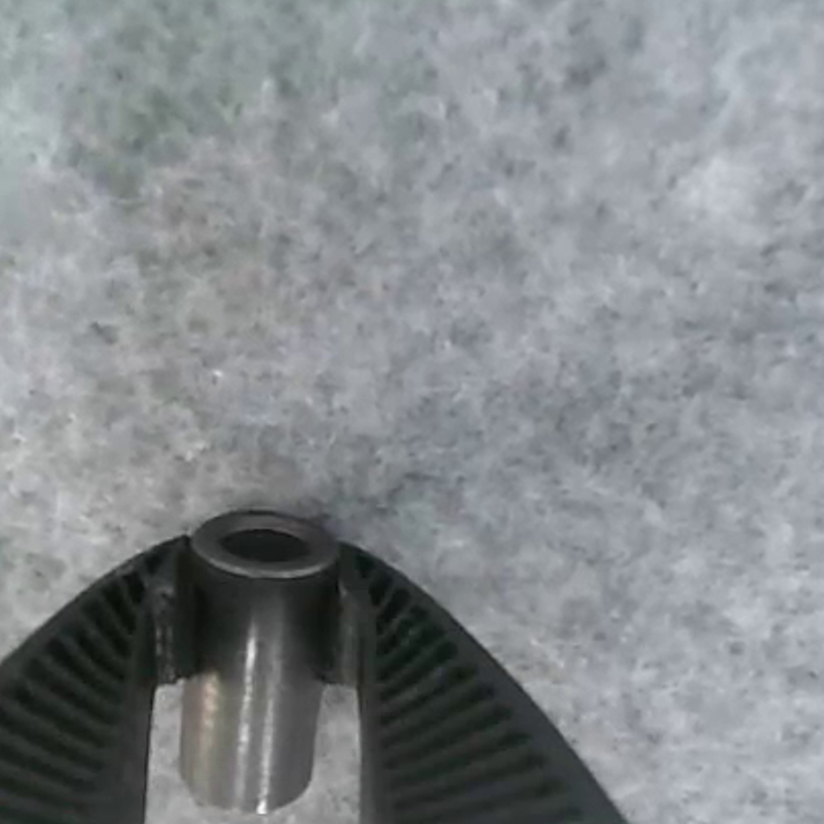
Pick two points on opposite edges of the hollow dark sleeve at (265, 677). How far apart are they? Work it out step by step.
Real span ≈ 3.8 cm
Endpoints: (254, 512), (275, 808)
Span in the image = √((275 − 254)² + (808 − 512)²) = 297 px
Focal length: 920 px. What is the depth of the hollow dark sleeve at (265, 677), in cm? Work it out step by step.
Depth = focal length × real span ÷ span in the image = 920 × 3.8 ÷ 297 = 11.8 cm
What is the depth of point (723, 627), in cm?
12.3
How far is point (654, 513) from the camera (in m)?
0.12
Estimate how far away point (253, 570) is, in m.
0.11
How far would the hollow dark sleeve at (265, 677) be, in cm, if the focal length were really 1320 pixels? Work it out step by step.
Depth = focal length × real span ÷ span in the image = 1320 × 3.8 ÷ 297 = 16.9 cm
